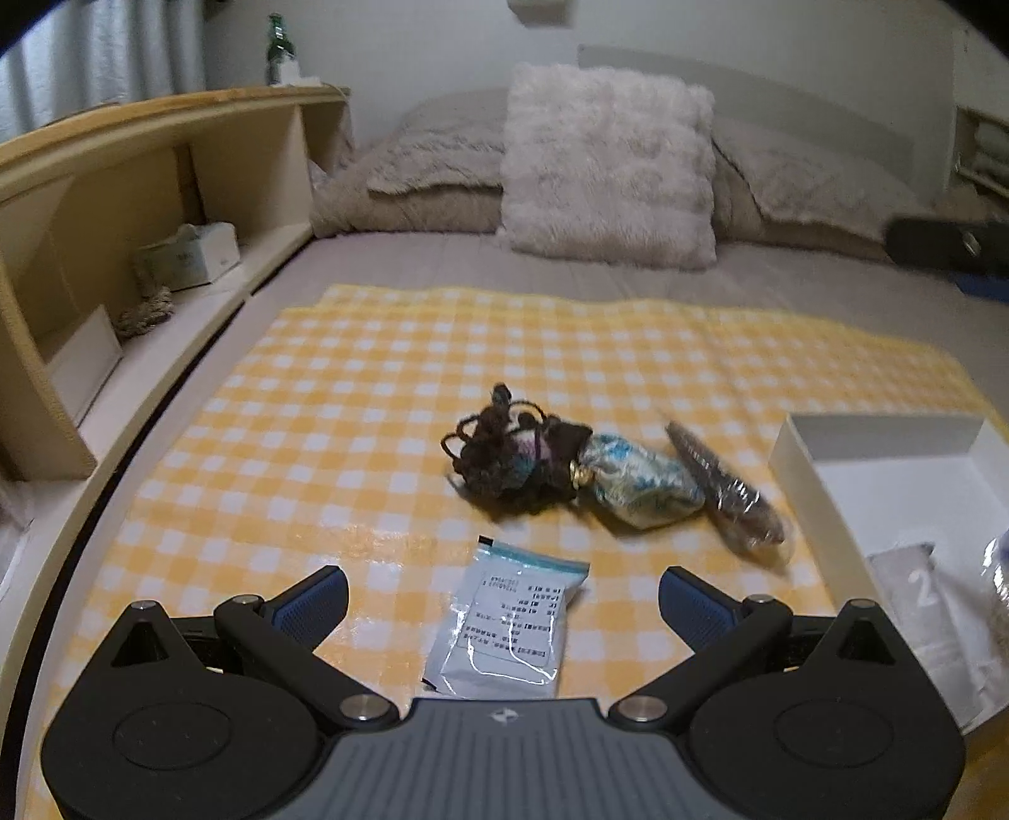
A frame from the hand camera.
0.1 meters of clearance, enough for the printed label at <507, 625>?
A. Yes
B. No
A. Yes
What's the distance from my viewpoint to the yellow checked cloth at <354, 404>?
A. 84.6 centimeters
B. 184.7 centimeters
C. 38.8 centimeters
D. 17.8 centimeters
C. 38.8 centimeters
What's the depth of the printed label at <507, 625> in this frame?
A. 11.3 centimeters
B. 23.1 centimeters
B. 23.1 centimeters
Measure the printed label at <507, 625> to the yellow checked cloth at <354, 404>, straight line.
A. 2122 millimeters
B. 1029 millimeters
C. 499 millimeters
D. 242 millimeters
D. 242 millimeters
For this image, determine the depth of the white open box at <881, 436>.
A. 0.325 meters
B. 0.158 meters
A. 0.325 meters
